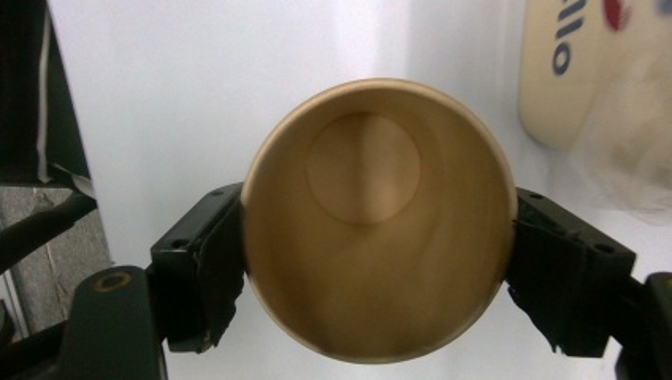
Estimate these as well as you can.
Prompt: the camera and pixel (316, 330) more than 7 in apart?
Options: Yes | No
Response: No

Prompt: What distance is there between pixel (634, 30) and pixel (604, 174)?
Options: 2 in | 1 in
Response: 2 in

Prompt: Which one is deeper in the image, pixel (324, 87) or pixel (634, 30)?
Options: pixel (634, 30) | pixel (324, 87)
Response: pixel (324, 87)

Prompt: In this picture, how far from the camera is pixel (604, 174)?
Options: 19 in | 8 in | 5 in | 12 in
Response: 5 in

Prompt: What's the distance between pixel (406, 160) and pixel (346, 258)?
Options: 2 in | 3 in
Response: 2 in

